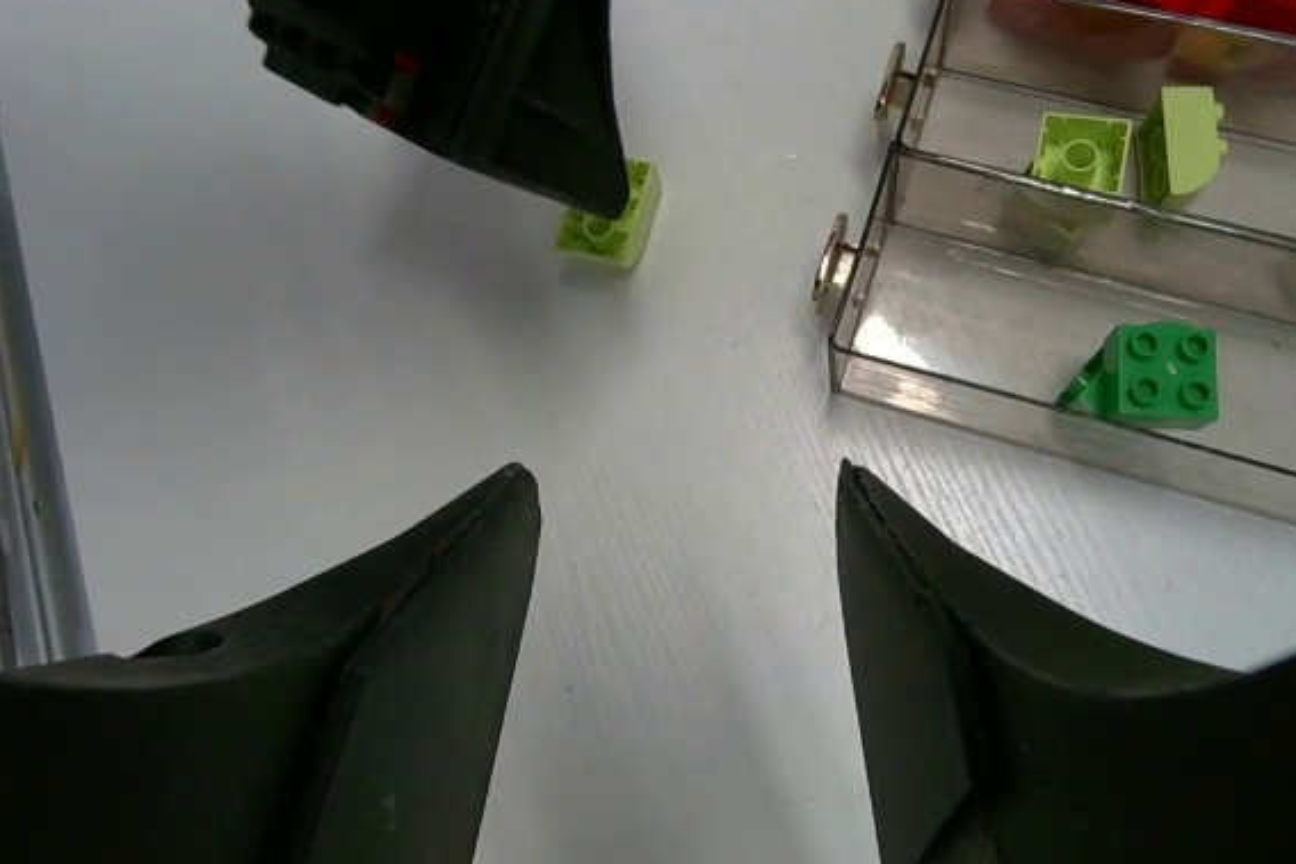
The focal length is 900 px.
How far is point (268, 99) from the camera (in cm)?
43.9
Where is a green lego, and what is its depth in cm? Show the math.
Position in the image: (1164, 375)
Edges: (1075, 376), (1217, 376)
Apparent span = 1217 - 1075 = 142 px
True span ~ 4.8 cm
Depth = focal length * true span / apparent span = 900 * 4.8 / 142 = 30.4 cm
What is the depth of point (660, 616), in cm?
34.4
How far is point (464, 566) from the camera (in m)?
0.11
